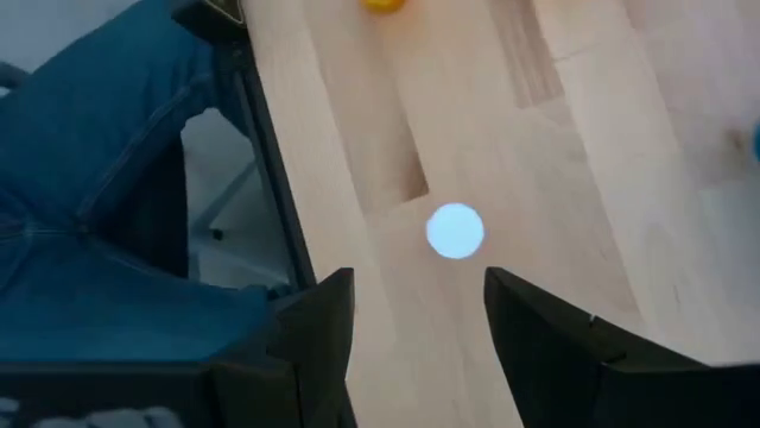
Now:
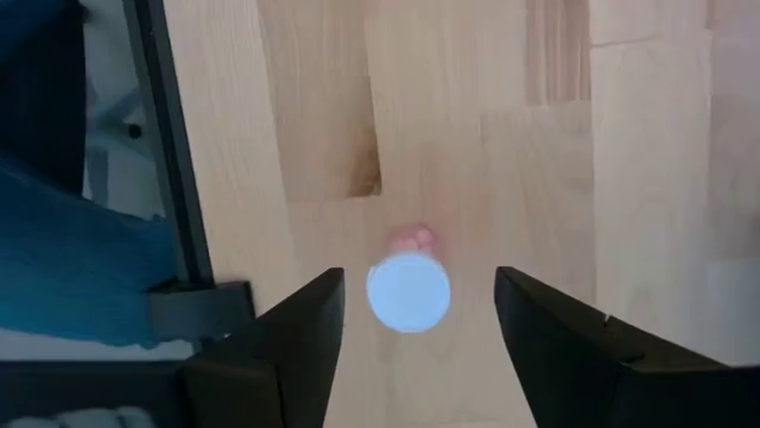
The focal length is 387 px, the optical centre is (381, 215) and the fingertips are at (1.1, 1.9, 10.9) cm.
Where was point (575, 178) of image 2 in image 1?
[571, 152]
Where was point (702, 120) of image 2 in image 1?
[653, 91]
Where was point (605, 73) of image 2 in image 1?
[570, 76]
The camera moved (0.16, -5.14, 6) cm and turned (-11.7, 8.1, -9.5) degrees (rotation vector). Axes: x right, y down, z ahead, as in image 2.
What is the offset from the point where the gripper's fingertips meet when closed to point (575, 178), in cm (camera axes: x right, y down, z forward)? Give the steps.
In image 1: (571, 152)
Lens distortion: small
With the camera's turn undone = (571, 152) rotated by (11.7, -8.1, 9.5) degrees = (528, 102)
Shift in y = 102 − 178 = -76 px
Pixels from centre = 102 − 215 = -113 px
Depth = (focal length × move down − pixels from centre × move ahead) / shift = (387 × (-5.14) − (-113) × 6) / (-76) = (-1989.18 − (-678)) / (-76) = -1311.18 / (-76) = 17.3 cm
Right of the camera = (x − centre x) × depth / focal length = (575 − 381) × 17.3 / 387 = 8.7 cm
Down from the camera = (y − centre y) × depth / focal length = (178 − 215) × 17.3 / 387 = -1.7 cm
Offset = (right, down, depth) − fingertips = (8.7, -1.7, 17.3) − (1.1, 1.9, 10.9) = (7.6, -3.6, 6.4) cm
Would closing now pinch that exact spot? no
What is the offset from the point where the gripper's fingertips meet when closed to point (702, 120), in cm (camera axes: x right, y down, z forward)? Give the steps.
In image 1: (653, 91)
Lens distortion: small
With the camera's turn undone = (653, 91) rotated by (11.7, -8.1, 9.5) degrees = (617, 56)
Shift in x = 617 − 702 = -85 px
Pixels from centre = 617 − 381 = 236 px
Depth = (focal length × move right − pixels from centre × move ahead) / shift = (387 × 0.16 − 236 × 6) / (-85) = (61.92 − 1416) / (-85) = -1354.08 / (-85) = 15.9 cm
Right of the camera = (x − centre x) × depth / focal length = (702 − 381) × 15.9 / 387 = 13.2 cm
Down from the camera = (y − centre y) × depth / focal length = (120 − 215) × 15.9 / 387 = -3.9 cm
Offset = (right, down, depth) − fingertips = (13.2, -3.9, 15.9) − (1.1, 1.9, 10.9) = (12.1, -5.8, 5.0) cm
Would closing now pinch that exact spot? no
